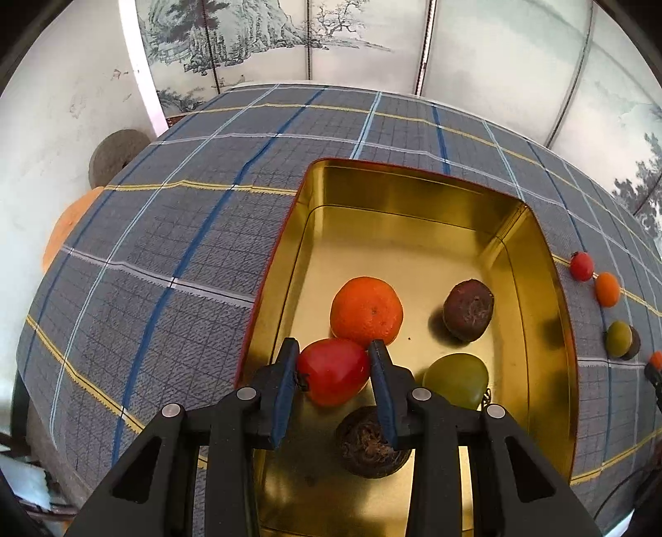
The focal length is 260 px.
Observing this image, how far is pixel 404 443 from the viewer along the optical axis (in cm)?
6.4

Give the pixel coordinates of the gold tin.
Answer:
(555, 289)

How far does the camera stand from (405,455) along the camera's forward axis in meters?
0.096

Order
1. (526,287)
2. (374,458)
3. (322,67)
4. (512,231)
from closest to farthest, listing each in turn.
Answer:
(374,458) < (526,287) < (512,231) < (322,67)

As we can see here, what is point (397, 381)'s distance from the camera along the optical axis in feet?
0.277

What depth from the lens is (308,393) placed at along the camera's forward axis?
0.108 metres

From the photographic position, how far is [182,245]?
18.7 cm

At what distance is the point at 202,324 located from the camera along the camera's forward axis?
0.500 ft

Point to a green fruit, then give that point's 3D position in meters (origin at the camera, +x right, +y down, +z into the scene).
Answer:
(456, 379), at (0.061, 0.049, 0.107)

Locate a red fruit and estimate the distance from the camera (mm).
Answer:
(332, 371), 102 mm

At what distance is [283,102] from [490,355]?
0.440m

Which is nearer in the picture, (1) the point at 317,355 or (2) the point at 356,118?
(1) the point at 317,355

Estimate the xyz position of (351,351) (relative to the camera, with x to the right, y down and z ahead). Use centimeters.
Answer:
(0.9, 3.2, 10.9)

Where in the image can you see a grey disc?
(116,155)

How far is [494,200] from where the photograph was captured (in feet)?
0.531

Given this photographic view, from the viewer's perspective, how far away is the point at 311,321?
0.516ft

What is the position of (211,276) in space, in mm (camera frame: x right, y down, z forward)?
(-88, -2, 172)

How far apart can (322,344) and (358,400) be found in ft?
0.163

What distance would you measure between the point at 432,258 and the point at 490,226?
0.068 m

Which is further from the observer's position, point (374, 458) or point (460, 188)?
point (460, 188)

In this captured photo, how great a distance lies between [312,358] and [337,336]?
2.9 cm
